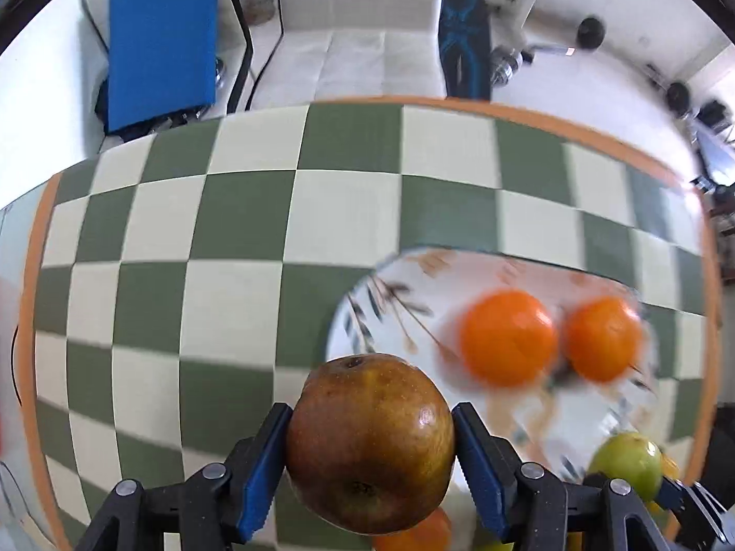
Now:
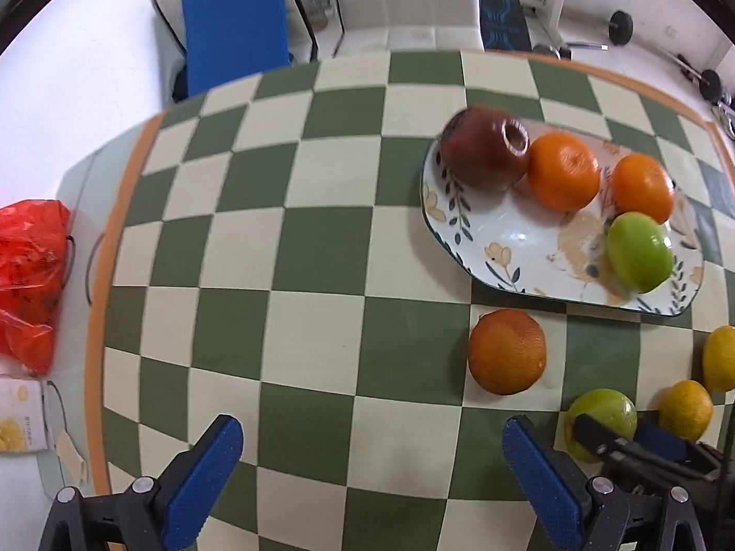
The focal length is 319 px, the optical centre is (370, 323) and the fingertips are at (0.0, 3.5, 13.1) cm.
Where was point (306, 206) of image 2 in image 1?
[202, 360]
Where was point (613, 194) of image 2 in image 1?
[564, 344]
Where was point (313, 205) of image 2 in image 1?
[209, 360]
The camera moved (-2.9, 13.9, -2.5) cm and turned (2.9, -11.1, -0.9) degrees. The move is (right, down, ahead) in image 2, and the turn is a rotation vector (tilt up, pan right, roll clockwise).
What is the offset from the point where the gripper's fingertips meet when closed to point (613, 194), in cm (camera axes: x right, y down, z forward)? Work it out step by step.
Same point in image 1: (564, 344)
Lens distortion: too large to triangulate
Depth ~ 19.8 cm
Right of the camera ~ 21.0 cm
Down from the camera ~ -11.1 cm
Offset = (right, down, depth) - fingertips = (21.0, -11.1, 19.8) - (0.0, 3.5, 13.1) = (21.0, -14.6, 6.7) cm
Is that point where the fingertips would close? no
